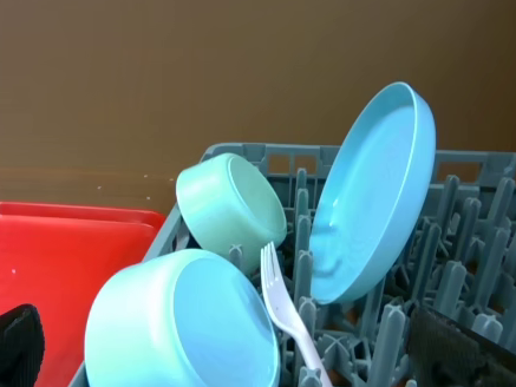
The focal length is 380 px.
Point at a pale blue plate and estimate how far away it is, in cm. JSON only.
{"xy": [378, 185], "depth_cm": 33.9}
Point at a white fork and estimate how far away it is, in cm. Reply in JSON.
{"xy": [287, 303], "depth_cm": 23.6}
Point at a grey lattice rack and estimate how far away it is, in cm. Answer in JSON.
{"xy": [484, 273], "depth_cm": 33.3}
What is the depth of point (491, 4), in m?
0.49
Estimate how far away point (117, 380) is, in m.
0.18
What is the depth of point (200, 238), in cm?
31.9
